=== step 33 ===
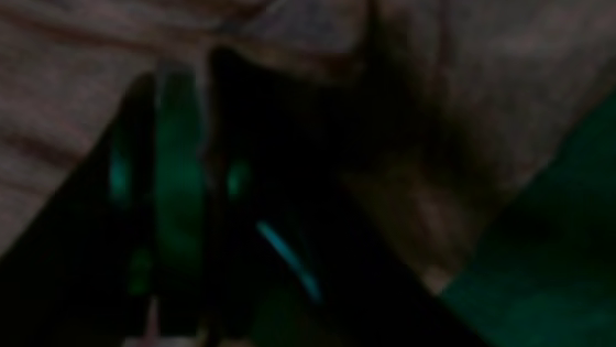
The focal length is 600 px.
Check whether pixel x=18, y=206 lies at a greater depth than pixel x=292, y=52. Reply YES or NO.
YES
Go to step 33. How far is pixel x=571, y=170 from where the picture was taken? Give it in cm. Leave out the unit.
11.4
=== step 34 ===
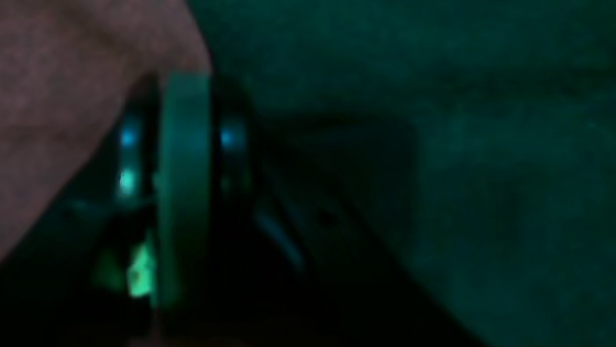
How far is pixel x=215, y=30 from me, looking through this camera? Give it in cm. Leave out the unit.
11.7
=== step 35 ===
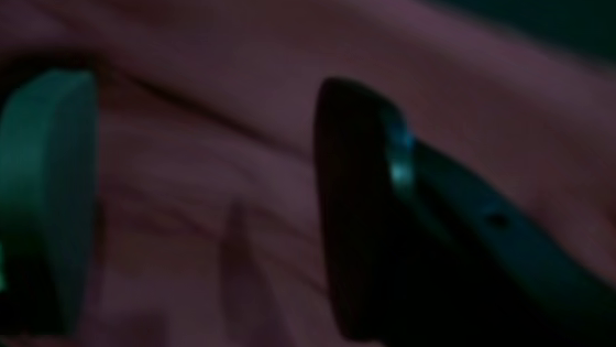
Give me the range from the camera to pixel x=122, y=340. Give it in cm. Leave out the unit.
21.6
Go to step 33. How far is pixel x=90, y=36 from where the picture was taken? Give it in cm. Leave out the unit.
12.7
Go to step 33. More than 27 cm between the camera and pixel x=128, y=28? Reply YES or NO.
NO
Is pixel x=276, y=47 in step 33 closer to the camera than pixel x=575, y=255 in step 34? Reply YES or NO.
YES
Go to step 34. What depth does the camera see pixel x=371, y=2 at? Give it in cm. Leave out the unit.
12.0
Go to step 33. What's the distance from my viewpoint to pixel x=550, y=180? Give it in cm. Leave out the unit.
11.4
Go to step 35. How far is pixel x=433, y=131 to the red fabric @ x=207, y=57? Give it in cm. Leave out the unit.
8.7
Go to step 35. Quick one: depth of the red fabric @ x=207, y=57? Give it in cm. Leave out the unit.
22.7
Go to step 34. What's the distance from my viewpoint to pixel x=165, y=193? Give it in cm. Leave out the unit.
8.6
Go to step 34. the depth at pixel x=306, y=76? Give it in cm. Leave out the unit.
12.1
